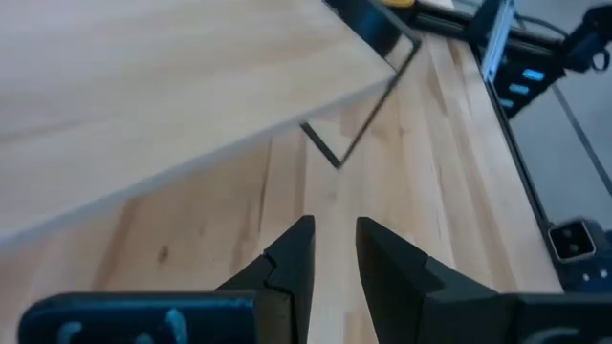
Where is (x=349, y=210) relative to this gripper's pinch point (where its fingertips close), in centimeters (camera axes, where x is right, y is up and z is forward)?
(3.6, -2.1, 24.4)

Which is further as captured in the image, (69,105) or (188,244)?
(188,244)

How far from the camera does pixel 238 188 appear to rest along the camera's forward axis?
33.4cm

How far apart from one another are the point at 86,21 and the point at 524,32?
28.24 inches

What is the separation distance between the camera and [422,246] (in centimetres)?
35.4

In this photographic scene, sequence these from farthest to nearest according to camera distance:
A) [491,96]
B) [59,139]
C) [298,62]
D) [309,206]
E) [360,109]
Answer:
[491,96]
[360,109]
[309,206]
[298,62]
[59,139]

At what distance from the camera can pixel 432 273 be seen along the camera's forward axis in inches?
2.61

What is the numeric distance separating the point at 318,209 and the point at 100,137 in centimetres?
22.6

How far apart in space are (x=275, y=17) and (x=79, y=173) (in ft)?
0.63

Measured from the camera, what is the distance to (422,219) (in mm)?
373

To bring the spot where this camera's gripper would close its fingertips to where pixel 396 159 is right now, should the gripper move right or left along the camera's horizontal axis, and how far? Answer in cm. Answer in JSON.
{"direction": "right", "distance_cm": 10.6}

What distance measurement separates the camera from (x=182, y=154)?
0.564ft

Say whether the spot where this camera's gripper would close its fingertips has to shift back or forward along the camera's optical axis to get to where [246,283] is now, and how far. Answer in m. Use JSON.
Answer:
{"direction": "back", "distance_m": 0.048}

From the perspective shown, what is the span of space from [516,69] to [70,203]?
2.556 feet

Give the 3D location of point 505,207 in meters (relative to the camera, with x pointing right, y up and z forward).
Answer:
(0.266, -0.044, 0.416)

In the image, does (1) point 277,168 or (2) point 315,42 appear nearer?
(2) point 315,42

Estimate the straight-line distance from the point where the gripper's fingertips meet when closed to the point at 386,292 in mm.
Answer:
37

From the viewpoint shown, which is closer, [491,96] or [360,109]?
[360,109]

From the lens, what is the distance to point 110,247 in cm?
27.4

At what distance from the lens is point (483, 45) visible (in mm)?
613

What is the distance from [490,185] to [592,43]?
1.248 ft

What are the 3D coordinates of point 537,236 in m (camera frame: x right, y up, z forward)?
(0.302, -0.080, 0.404)

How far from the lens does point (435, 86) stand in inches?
20.33

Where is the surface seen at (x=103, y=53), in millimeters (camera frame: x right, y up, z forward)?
(-129, 77, 193)

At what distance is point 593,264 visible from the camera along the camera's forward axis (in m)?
0.34

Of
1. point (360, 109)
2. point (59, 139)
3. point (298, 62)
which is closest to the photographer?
point (59, 139)

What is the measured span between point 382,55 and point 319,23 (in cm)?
6.2
